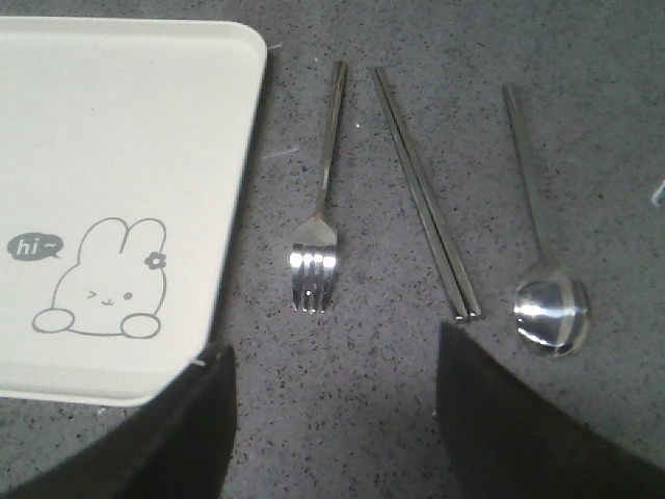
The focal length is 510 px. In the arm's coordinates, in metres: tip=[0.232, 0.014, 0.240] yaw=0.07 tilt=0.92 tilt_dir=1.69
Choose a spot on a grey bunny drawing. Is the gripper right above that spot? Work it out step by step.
Grey bunny drawing: pixel (109, 295)
Where the gripper would land: (362, 466)
Gap right in the image ≈ -0.130 m
Gap up in the image ≈ 0.085 m
Image right, in the arm's axes = (cos(yaw), sin(yaw)) = (cos(0.07), sin(0.07)) = (0.998, 0.070)
Image up, in the arm's axes = (-sin(yaw), cos(yaw)) = (-0.070, 0.998)
Move = gap right × image right + gap up × image up = -0.130 × (0.998, 0.070) + 0.085 × (-0.070, 0.998) = (-0.136, 0.076) m
Target = tip + move = (0.232, 0.014) + (-0.136, 0.076) = (0.096, 0.090) m
Length of the move = √((-0.136)² + 0.076²) = 0.156 m
Lined up (within 0.02 m)? 0.156 ≥ 0.02, so no
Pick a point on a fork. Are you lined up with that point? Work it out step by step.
Fork: pixel (313, 259)
Where the gripper would land: (362, 466)
Gap right in the image ≈ -0.022 m
Gap up in the image ≈ 0.103 m
Image right, in the arm's axes = (cos(yaw), sin(yaw)) = (cos(0.07), sin(0.07)) = (0.998, 0.070)
Image up, in the arm's axes = (-sin(yaw), cos(yaw)) = (-0.070, 0.998)
Move = gap right × image right + gap up × image up = -0.022 × (0.998, 0.070) + 0.103 × (-0.070, 0.998) = (-0.029, 0.101) m
Target = tip + move = (0.232, 0.014) + (-0.029, 0.101) = (0.203, 0.115) m
Length of the move = √((-0.029)² + 0.101²) = 0.105 m
Lined up (within 0.02 m)? 0.105 ≥ 0.02, so no
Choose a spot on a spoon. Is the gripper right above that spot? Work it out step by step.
Spoon: pixel (551, 296)
Where the gripper would land: (362, 466)
Gap right in the image ≈ 0.100 m
Gap up in the image ≈ 0.076 m
Image right, in the arm's axes = (cos(yaw), sin(yaw)) = (cos(0.07), sin(0.07)) = (0.998, 0.070)
Image up, in the arm's axes = (-sin(yaw), cos(yaw)) = (-0.070, 0.998)
Move = gap right × image right + gap up × image up = 0.100 × (0.998, 0.070) + 0.076 × (-0.070, 0.998) = (0.094, 0.083) m
Target = tip + move = (0.232, 0.014) + (0.094, 0.083) = (0.326, 0.097) m
Length of the move = √(0.094² + 0.083²) = 0.125 m
Lined up (within 0.02 m)? 0.125 ≥ 0.02, so no
